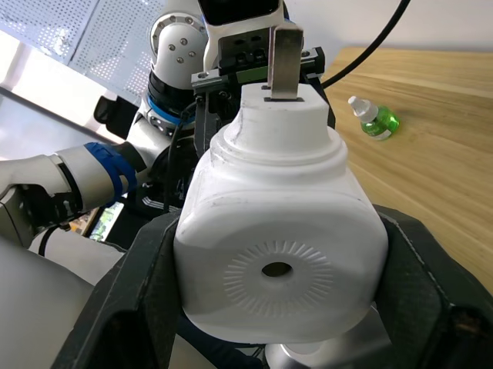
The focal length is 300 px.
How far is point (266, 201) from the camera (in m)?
0.069
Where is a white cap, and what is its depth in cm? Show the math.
Pixel: (365, 109)
Opposite edges: (351, 98), (374, 118)
Size in the image = √((374 - 351)² + (118 - 98)²) = 30 px
Real size ≈ 4.3 cm
Depth = focal length · real size / size in the image = 300 · 4.3 / 30 = 43.0 cm
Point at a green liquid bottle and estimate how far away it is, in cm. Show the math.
Pixel: (380, 122)
Opposite edges: (361, 126), (381, 106)
Size in the image = √((381 - 361)² + (126 - 106)²) = 28 px
Real size ≈ 3.7 cm
Depth = focal length · real size / size in the image = 300 · 3.7 / 28 = 39.6 cm
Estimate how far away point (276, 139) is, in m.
0.072
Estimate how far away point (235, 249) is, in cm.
7.4
